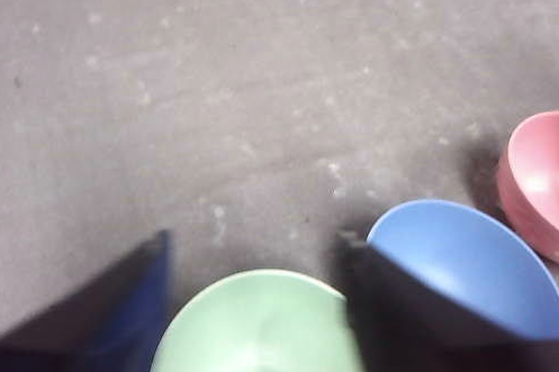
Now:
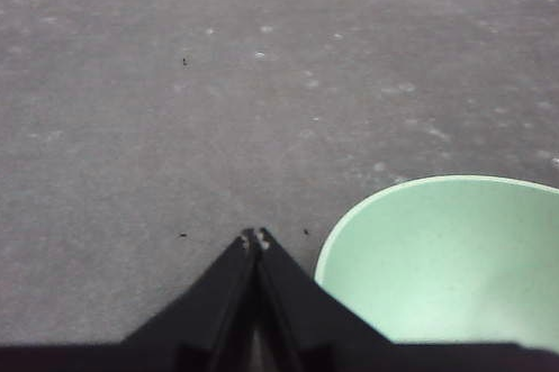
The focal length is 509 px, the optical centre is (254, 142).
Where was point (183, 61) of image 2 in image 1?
[16, 81]
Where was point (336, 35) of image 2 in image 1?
[164, 21]
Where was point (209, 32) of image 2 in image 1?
[36, 30]
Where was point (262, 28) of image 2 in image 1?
[90, 17]
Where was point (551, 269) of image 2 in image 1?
[299, 313]
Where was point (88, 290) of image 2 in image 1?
out of view
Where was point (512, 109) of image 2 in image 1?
[306, 110]
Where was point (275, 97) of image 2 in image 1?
[112, 123]
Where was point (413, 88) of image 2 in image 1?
[231, 93]
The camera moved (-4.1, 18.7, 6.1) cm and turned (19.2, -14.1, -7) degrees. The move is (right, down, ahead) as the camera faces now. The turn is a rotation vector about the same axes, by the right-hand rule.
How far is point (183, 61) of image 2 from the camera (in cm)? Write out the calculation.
Match in image 1: (16, 81)
Lens distortion: small
Without the rotation = (16, 81) rotated by (-19.2, 14.1, 7) degrees = (153, 233)
Shift in y = 233 − 61 = 172 px
Pixels from centre = 233 − 142 = 91 px
Depth = (focal length × move down − pixels from centre × move ahead) / shift = (509 × 18.7 − 91 × 6.1) / 172 = (9518.3 − 555.1) / 172 = 8963.2 / 172 = 52.1 cm
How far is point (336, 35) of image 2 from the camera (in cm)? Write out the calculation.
Match in image 1: (164, 21)
Lens distortion: small
Without the rotation = (164, 21) rotated by (-19.2, 14.1, 7) degrees = (296, 193)
Shift in y = 193 − 35 = 158 px
Pixels from centre = 193 − 142 = 51 px
Depth = (focal length × move down − pixels from centre × move ahead) / shift = (509 × 18.7 − 51 × 6.1) / 158 = (9518.3 − 311.1) / 158 = 9207.2 / 158 = 58.3 cm
